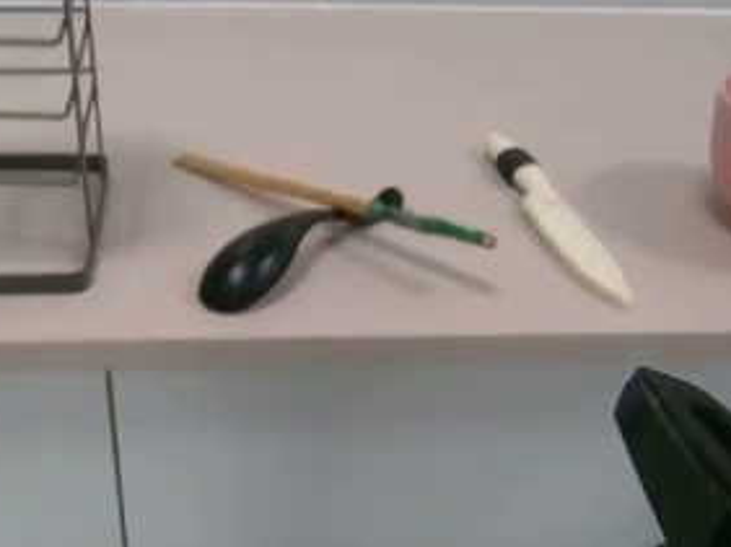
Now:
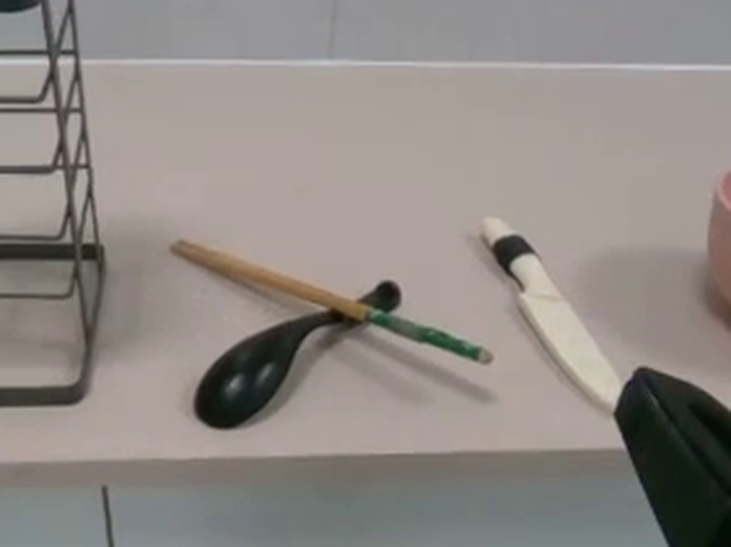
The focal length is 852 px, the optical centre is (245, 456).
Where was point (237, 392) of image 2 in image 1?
[239, 280]
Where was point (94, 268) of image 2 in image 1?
[98, 178]
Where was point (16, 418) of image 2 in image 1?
[23, 306]
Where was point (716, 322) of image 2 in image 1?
[720, 228]
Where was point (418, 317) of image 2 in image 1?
[420, 211]
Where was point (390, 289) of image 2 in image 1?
[393, 194]
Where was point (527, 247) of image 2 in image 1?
[529, 158]
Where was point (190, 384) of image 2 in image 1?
[194, 273]
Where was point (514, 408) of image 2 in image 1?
[516, 298]
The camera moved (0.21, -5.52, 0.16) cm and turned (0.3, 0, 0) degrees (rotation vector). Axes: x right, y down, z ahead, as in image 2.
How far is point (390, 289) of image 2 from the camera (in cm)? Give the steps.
Match in image 1: (393, 194)
Lens distortion: small
Corrected for the turn = (393, 194) rotated by (-0.3, 0, 0) degrees = (393, 199)
Parallax in y = 199 - 289 = -90 px
Pixels from centre = 199 - 456 = -257 px
Depth = (focal length * move down - pixels from centre * move ahead) / parallax = (852 * (-5.52) - (-257) * 0.16) / (-90) = (-4703.04 - (-41.12)) / (-90) = -4661.92 / (-90) = 51.8 cm
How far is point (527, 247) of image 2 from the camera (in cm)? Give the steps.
Match in image 1: (529, 158)
Lens distortion: small
Corrected for the turn = (529, 158) rotated by (-0.3, 0, 0) degrees = (528, 163)
Parallax in y = 163 - 247 = -84 px
Pixels from centre = 163 - 456 = -293 px
Depth = (focal length * move down - pixels from centre * move ahead) / parallax = (852 * (-5.52) - (-293) * 0.16) / (-84) = (-4703.04 - (-46.88)) / (-84) = -4656.16 / (-84) = 55.4 cm
